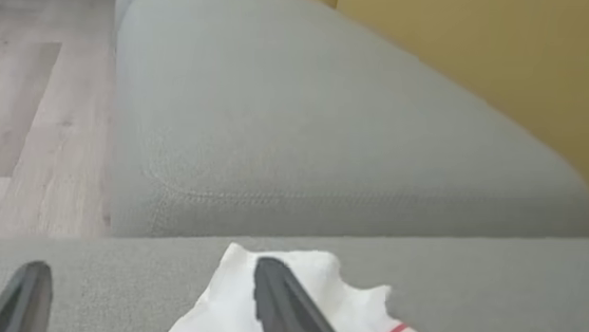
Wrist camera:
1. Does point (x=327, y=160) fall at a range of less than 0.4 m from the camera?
no
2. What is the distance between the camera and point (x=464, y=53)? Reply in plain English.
It's 1.044 m away.
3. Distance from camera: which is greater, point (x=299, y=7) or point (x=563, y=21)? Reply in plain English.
Farther: point (x=299, y=7)
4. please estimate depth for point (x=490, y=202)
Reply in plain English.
Approximately 0.655 m.
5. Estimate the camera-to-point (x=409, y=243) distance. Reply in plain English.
Close to 0.465 m.
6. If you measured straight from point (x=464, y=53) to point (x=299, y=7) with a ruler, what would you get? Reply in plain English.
Roughly 0.467 m in a straight line.
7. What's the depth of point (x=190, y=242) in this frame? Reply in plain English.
Point (x=190, y=242) sits about 0.418 m away.
